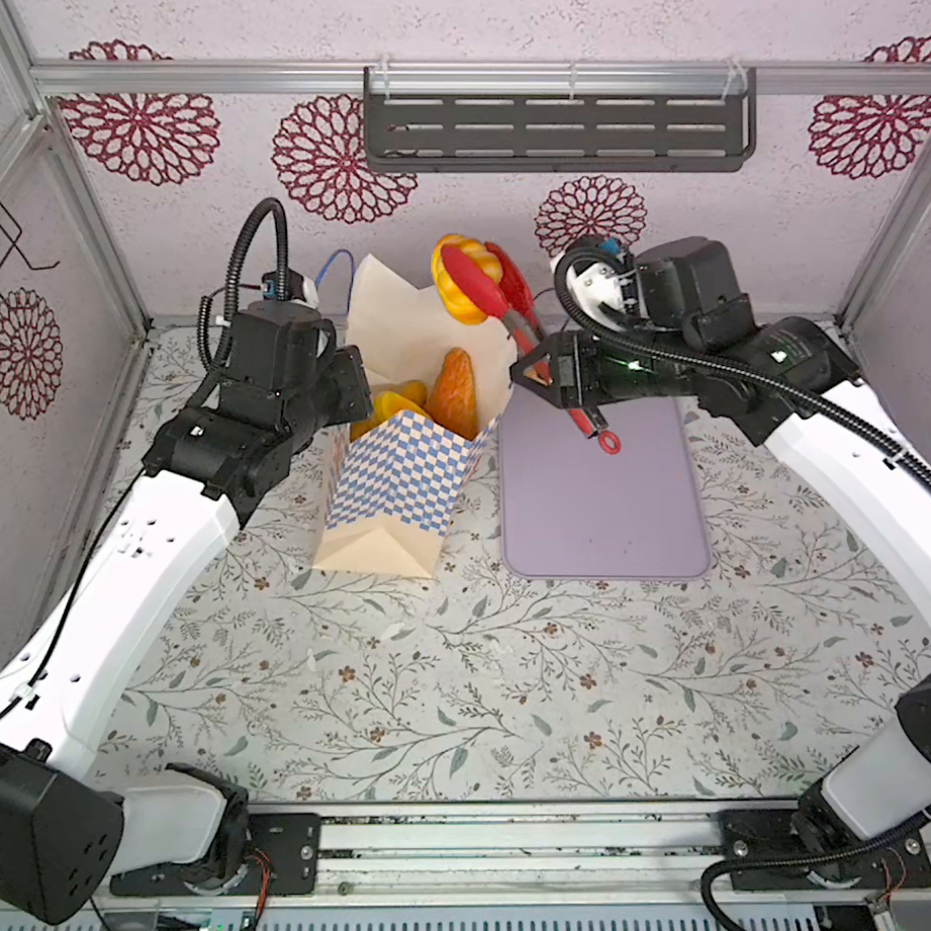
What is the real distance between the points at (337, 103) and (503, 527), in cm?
60.0
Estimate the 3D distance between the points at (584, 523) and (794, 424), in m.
0.518
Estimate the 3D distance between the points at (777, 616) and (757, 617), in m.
0.027
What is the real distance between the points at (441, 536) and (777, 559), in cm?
44.4
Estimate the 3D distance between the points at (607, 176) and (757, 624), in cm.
64.0
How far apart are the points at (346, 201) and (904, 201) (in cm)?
81.7
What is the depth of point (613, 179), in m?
1.101
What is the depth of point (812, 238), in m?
1.156
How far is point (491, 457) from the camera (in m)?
1.072
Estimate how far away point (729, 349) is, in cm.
52.7
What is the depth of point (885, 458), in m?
0.472
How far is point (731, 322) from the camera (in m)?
0.550
